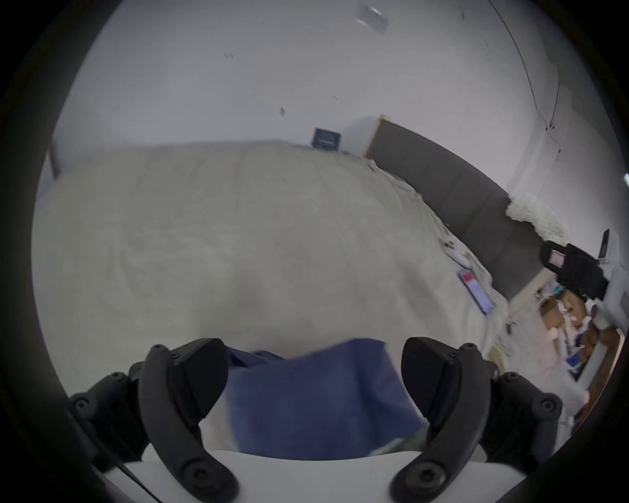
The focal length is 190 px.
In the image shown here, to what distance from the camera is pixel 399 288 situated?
384mm

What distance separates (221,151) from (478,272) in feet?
3.637

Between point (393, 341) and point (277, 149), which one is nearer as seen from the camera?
point (393, 341)

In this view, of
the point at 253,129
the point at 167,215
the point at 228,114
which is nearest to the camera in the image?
the point at 167,215

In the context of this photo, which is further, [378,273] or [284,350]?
[378,273]

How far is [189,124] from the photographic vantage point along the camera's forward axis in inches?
26.53

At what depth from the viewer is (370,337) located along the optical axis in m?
0.290

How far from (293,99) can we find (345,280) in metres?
1.005

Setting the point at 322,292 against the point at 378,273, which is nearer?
the point at 322,292

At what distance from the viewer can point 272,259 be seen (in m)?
0.344

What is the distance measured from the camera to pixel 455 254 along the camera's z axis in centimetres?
52.6

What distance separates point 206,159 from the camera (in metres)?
0.564

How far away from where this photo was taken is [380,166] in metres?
0.984

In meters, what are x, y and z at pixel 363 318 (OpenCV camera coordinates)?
(0.087, 0.119, 0.313)

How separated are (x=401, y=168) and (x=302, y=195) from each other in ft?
2.135

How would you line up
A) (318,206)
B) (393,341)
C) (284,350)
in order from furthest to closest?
1. (318,206)
2. (393,341)
3. (284,350)

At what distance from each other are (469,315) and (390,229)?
13.85 inches

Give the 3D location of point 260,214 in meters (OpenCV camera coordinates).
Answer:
(-0.127, -0.087, 0.418)

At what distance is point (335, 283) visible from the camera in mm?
348

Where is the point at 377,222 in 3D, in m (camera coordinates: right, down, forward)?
(0.189, -0.088, 0.534)

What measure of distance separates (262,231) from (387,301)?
0.298 meters

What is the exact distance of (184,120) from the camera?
0.646 metres

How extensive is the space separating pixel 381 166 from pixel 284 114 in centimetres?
63.3
